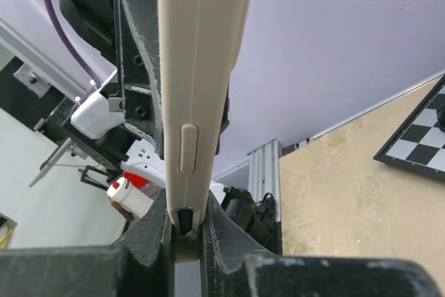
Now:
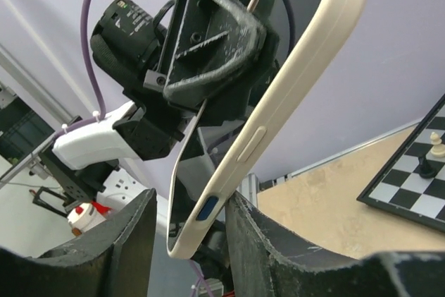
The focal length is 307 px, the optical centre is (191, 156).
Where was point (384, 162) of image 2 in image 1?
[405, 118]
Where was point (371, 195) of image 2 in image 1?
[388, 153]
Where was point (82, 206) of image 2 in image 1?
[118, 181]
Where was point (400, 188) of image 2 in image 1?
[418, 143]
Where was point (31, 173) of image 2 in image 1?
[73, 154]
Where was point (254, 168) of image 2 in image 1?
[276, 133]
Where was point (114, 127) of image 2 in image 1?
moved
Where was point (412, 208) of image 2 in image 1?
[428, 164]
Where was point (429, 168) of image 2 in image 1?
out of view
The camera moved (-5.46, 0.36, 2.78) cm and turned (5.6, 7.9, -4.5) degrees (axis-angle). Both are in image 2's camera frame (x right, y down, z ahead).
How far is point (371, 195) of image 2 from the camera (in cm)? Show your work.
In image 1: (388, 153)
Lens distortion: small
Corrected for the turn = (388, 153) rotated by (-5.6, -7.9, 4.5) degrees = (332, 195)
Shift in x = 332 - 371 = -39 px
Pixels from centre = 332 - 191 = 141 px
Depth = (focal length * move right - pixels from centre * move ahead) / shift = (307 * (-5.46) - 141 * 2.78) / (-39) = (-1676.22 - 391.98) / (-39) = -2068.2 / (-39) = 53.0 cm
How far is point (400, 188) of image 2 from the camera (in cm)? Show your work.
In image 1: (418, 143)
Lens distortion: small
Corrected for the turn = (418, 143) rotated by (-5.6, -7.9, 4.5) degrees = (358, 188)
Shift in x = 358 - 400 = -42 px
Pixels from centre = 358 - 191 = 167 px
Depth = (focal length * move right - pixels from centre * move ahead) / shift = (307 * (-5.46) - 167 * 2.78) / (-42) = (-1676.22 - 464.26) / (-42) = -2140.48 / (-42) = 51.0 cm
